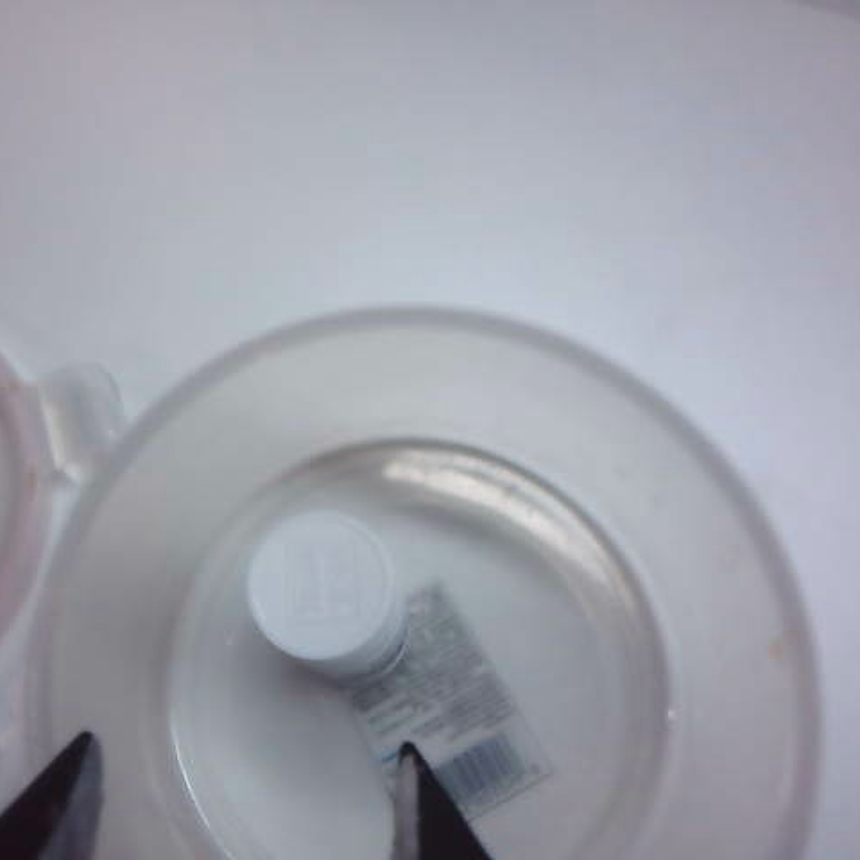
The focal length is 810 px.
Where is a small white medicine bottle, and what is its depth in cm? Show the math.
Position in the image: (337, 601)
Edges: (258, 629), (393, 570)
Size in the image = √((393 - 258)² + (629 - 570)²) = 147 px
True size ≈ 3.1 cm
Distance = focal length × true size / size in the image = 810 × 3.1 / 147 = 17.1 cm
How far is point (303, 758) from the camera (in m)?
0.219
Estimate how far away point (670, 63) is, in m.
0.287
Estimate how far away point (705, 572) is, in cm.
22.2
